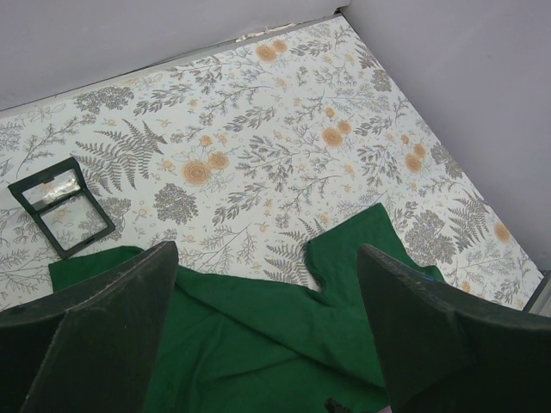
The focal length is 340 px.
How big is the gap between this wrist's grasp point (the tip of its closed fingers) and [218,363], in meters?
0.318

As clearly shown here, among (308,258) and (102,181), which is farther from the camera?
(308,258)

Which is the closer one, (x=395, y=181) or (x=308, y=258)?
(x=308, y=258)

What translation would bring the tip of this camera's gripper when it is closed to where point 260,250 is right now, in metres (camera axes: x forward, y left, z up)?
(0.342, 0.011, -0.042)

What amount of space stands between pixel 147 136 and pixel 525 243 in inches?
30.90

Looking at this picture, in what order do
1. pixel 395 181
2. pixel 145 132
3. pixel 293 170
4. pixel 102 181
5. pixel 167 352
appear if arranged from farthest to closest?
1. pixel 395 181
2. pixel 293 170
3. pixel 145 132
4. pixel 102 181
5. pixel 167 352

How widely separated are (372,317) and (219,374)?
0.335 metres

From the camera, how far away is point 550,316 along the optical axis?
65.4cm

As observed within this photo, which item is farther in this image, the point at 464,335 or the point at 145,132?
the point at 145,132

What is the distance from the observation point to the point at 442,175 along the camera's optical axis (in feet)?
2.250

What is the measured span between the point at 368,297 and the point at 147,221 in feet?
1.240

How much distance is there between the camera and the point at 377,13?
0.734 m

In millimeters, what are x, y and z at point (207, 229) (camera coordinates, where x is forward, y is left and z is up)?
(476, 86, -28)

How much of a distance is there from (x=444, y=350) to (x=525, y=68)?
714mm

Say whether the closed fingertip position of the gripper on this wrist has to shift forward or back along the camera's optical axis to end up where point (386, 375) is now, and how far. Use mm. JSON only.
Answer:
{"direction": "back", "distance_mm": 37}

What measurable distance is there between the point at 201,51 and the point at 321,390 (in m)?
0.568

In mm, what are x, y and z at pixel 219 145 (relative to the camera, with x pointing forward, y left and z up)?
(530, 76, 100)

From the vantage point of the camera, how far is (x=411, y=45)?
710 millimetres

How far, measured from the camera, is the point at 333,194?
22.56 inches

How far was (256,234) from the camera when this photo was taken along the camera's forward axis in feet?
1.637

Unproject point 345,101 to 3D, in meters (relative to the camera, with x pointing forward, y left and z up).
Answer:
(0.660, -0.151, 0.211)

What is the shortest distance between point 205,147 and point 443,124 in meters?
0.533

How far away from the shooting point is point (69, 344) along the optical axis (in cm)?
7.1

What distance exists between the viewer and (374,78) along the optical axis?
2.347 ft

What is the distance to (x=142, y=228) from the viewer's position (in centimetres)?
44.5

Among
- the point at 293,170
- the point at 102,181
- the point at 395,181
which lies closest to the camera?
the point at 102,181

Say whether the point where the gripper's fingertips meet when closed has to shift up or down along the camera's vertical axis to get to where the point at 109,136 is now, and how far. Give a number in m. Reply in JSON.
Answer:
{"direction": "up", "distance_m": 0.121}
